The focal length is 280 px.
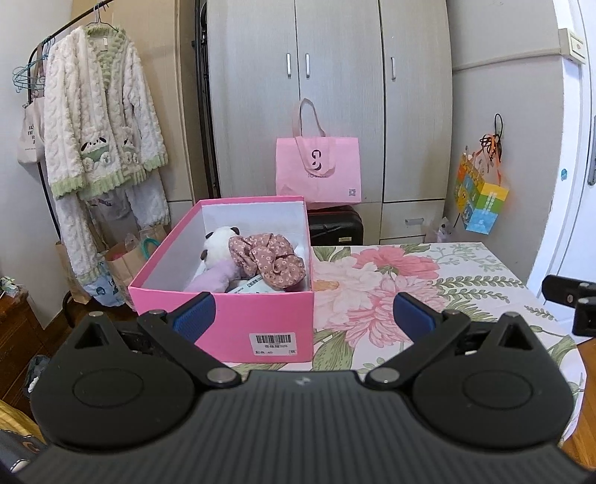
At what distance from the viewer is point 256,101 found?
3.181 ft

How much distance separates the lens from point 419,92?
986 millimetres

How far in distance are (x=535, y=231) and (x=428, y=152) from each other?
0.614 m

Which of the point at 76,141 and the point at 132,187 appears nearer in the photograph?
the point at 76,141

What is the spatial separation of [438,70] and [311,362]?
1203mm

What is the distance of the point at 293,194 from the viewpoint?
38.72 inches

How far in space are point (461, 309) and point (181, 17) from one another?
1.438m

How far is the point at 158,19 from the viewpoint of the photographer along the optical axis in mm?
839

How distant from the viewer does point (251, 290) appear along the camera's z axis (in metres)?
0.363

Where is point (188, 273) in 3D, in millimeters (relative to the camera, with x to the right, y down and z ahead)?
(-187, 70, 430)

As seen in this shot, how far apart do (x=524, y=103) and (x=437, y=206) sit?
0.693m

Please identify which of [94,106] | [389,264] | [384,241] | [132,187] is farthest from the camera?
[384,241]

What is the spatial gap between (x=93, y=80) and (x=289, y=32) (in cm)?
73.4

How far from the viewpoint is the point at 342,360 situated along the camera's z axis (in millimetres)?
302

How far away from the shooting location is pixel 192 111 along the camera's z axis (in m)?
1.124

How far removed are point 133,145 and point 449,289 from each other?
1.123m

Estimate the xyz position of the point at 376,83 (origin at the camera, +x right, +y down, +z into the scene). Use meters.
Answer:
(0.298, -0.582, 0.967)

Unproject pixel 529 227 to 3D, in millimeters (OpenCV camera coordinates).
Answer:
(699, -9, 643)

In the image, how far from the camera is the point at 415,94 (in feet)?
3.247

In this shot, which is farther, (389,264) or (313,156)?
(313,156)

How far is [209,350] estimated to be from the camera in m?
0.287

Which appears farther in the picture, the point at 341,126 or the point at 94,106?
the point at 341,126

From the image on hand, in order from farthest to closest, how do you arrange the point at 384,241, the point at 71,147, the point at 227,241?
the point at 384,241, the point at 71,147, the point at 227,241
